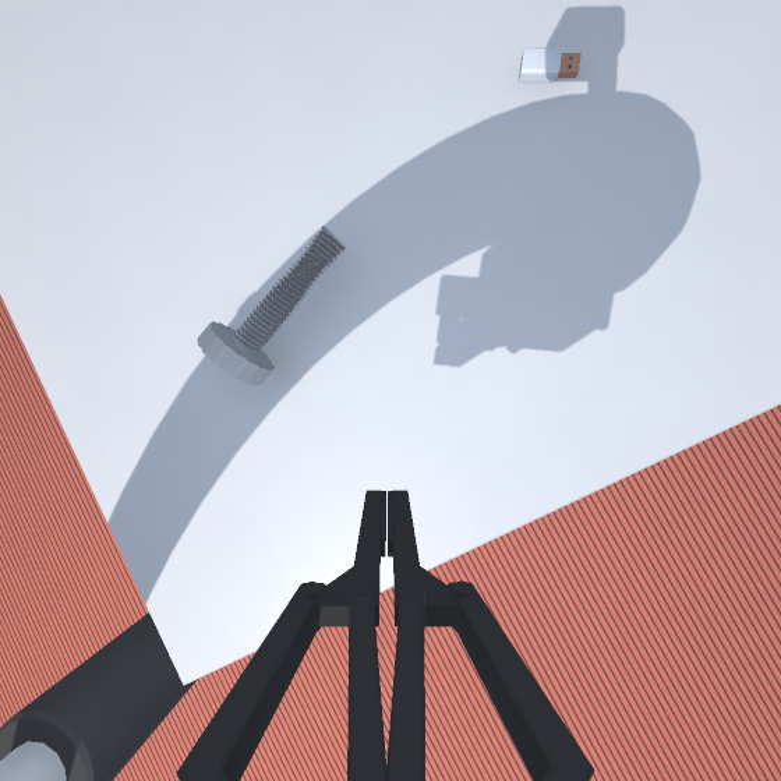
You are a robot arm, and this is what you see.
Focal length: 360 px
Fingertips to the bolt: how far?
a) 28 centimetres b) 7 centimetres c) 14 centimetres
c)
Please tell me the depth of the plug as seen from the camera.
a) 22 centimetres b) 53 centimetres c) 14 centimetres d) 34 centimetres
a)
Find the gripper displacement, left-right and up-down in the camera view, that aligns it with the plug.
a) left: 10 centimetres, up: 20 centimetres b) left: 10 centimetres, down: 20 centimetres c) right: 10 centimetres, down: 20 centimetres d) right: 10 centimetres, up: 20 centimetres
d)
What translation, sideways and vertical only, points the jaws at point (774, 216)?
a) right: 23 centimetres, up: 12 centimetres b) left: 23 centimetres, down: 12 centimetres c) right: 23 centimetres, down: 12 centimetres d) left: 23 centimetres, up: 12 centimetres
a)
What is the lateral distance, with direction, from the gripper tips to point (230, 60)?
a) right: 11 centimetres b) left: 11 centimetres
b)
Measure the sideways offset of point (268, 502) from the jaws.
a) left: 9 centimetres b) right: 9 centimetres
a)
